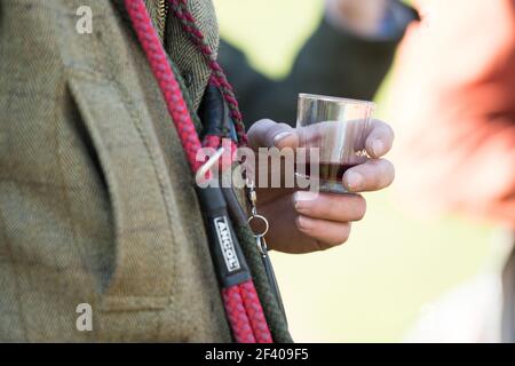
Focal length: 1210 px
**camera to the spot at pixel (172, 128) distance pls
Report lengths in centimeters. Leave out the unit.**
83.8

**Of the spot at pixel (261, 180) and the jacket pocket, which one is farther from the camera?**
spot at pixel (261, 180)

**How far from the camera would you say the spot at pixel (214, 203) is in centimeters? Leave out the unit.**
83.3

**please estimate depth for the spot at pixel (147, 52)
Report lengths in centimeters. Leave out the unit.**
82.9

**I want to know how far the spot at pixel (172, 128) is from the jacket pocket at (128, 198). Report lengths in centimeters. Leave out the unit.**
7.9

